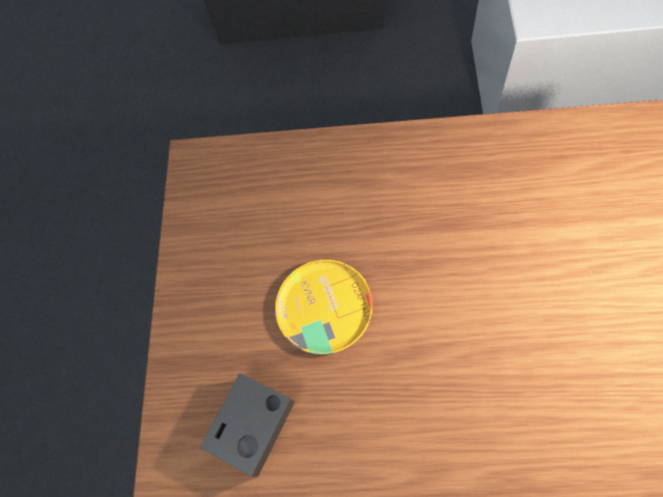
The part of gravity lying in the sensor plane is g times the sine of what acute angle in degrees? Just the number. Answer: 24
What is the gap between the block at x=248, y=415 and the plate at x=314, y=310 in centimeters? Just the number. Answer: 7.2
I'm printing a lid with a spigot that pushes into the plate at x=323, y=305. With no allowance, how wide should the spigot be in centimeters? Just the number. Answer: 14.7
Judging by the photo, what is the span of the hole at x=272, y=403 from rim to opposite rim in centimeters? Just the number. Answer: 2.2
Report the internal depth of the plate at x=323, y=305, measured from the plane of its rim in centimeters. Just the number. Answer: 1.1
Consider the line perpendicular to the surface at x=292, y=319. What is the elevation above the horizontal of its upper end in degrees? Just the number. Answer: 90
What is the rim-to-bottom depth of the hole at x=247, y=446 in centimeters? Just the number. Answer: 0.9
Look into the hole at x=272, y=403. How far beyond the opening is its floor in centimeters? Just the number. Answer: 1.3
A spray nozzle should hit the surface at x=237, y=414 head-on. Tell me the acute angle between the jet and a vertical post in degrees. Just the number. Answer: 0
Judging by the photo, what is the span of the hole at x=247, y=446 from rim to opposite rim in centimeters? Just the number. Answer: 3.0
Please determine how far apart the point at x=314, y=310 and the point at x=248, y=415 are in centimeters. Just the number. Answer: 18.8
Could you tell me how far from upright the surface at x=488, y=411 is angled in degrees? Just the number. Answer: 90
